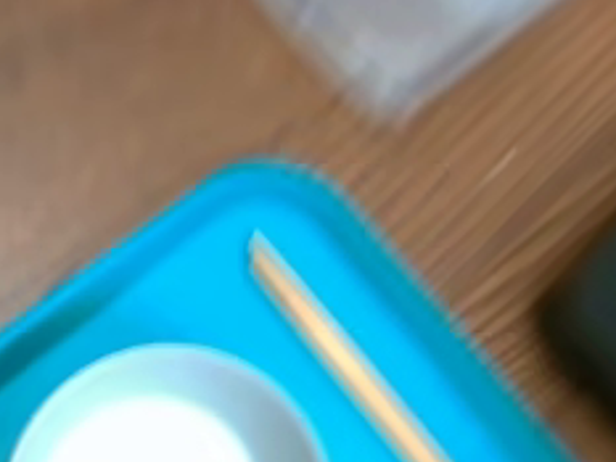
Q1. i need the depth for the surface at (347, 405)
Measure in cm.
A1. Approximately 38.7 centimeters.

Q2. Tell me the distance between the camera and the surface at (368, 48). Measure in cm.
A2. Somewhere near 44.4 centimeters.

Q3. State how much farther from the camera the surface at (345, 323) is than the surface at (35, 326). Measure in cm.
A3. My estimate is 6.4 centimeters.

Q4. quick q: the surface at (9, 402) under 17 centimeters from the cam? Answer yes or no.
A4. No.

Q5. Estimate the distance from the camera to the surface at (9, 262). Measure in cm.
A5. It's 35.4 centimeters away.

